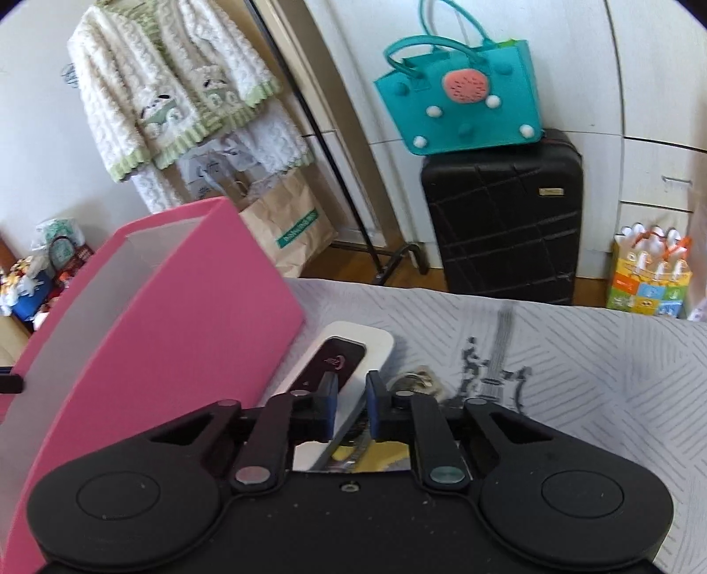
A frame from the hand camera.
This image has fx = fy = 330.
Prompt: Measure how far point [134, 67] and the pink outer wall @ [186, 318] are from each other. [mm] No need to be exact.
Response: ~937 millimeters

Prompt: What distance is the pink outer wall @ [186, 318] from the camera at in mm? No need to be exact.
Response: I'd say 153 millimeters.

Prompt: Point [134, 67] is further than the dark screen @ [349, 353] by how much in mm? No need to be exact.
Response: 384 millimeters farther.

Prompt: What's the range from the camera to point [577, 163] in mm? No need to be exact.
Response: Around 473 millimeters.

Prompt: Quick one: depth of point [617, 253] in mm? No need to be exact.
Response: It's about 671 millimeters away.

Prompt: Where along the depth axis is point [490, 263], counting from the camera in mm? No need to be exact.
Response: 714 millimeters from the camera.

